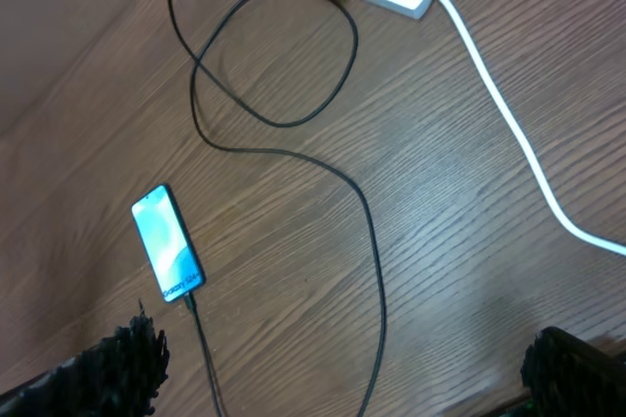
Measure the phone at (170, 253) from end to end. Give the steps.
Physical span ≈ 15.6 cm
Opposite edges: (147, 194), (186, 292)
Apparent span = √((186 − 147)² + (292 − 194)²) = 105 px
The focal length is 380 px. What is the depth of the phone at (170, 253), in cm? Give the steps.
Depth = focal length × physical span / apparent span = 380 × 15.6 / 105 = 56.5 cm
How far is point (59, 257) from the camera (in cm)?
61.5
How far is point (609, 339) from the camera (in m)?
0.35
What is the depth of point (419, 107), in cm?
42.7
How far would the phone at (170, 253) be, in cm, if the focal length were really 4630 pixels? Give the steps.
Depth = focal length × physical span / apparent span = 4630 × 15.6 / 105 = 687.9 cm
